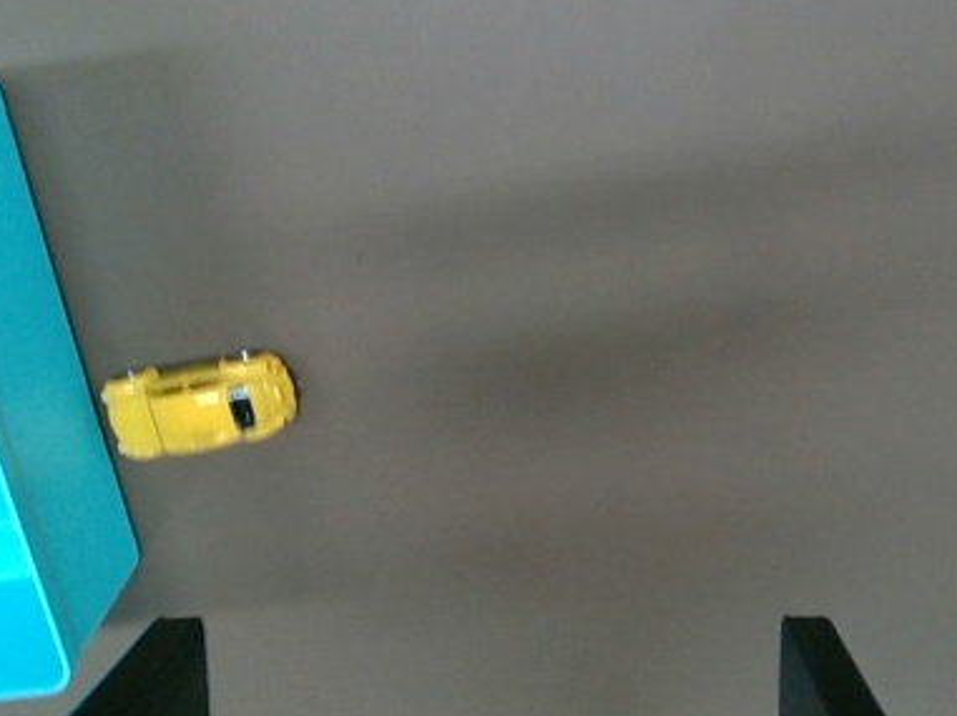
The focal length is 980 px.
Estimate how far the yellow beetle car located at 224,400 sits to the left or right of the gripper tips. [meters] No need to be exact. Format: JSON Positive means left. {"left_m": 0.17}
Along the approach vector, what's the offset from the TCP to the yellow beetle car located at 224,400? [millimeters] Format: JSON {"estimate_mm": 365}
